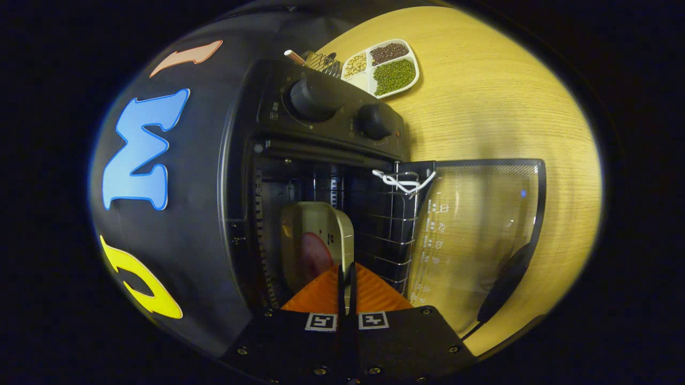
### How much farther from the camera is the surface at column 317, row 166 than the surface at column 365, row 296 (cm)? No need to be exact. Number only.
4

### depth check: the surface at column 363, row 320 beyond the surface at column 479, row 203? True or false?
False.

### please estimate depth for the surface at column 471, row 135
Give it in cm. No need to be exact. Number only.
14

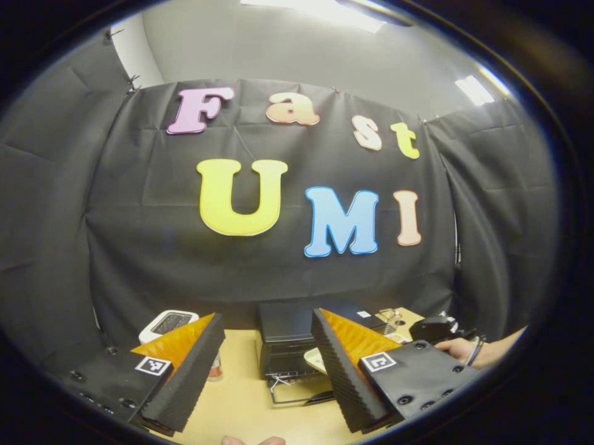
### please estimate depth for the surface at column 337, row 97
Give it in cm. No need to be exact. Number only.
89

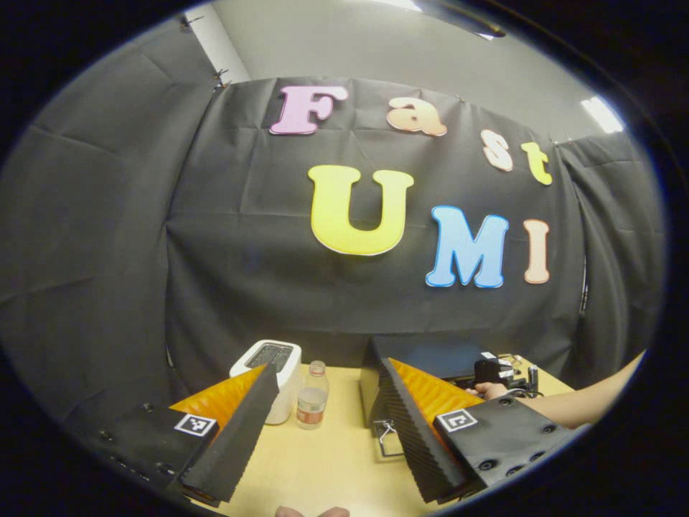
### please estimate depth for the surface at column 171, row 309
Give it in cm. No need to be exact. Number only.
67

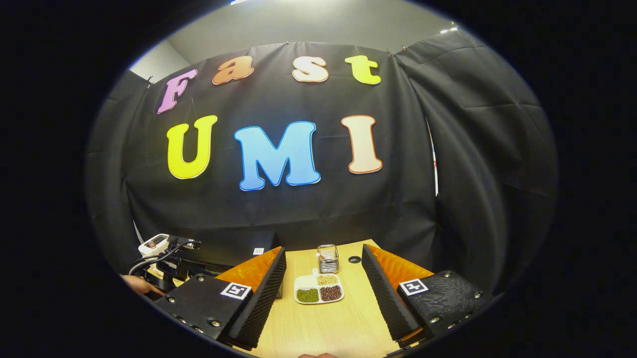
### please estimate depth for the surface at column 450, row 206
Give it in cm. No need to be exact. Number only.
55

